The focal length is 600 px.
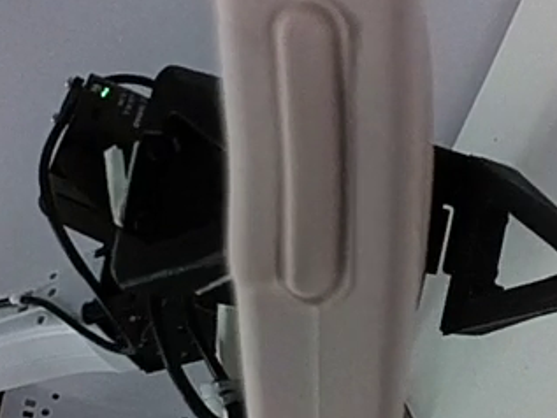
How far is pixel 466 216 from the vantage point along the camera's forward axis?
0.21m

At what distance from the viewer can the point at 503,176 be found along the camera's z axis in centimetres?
20.1

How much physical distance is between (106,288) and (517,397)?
0.30m

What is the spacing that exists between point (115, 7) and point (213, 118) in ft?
1.34

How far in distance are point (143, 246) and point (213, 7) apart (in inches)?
16.13

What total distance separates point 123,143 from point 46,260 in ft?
1.31

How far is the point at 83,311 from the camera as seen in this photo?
12.58 inches

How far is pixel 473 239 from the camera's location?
0.688 feet

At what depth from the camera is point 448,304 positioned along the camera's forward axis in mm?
213

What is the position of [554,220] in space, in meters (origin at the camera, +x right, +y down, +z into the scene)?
(0.085, 0.003, 0.174)

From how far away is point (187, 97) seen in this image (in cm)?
16.8

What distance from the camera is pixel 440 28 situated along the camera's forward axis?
562 mm

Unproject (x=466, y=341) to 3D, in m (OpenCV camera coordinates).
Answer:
(0.158, 0.112, 0.485)

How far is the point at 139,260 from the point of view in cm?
16.8

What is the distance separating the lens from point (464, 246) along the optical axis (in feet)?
0.69

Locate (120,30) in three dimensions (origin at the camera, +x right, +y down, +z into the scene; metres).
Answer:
(-0.146, -0.162, 0.526)

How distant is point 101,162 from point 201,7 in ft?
1.05

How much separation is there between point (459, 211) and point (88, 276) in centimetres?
20.4
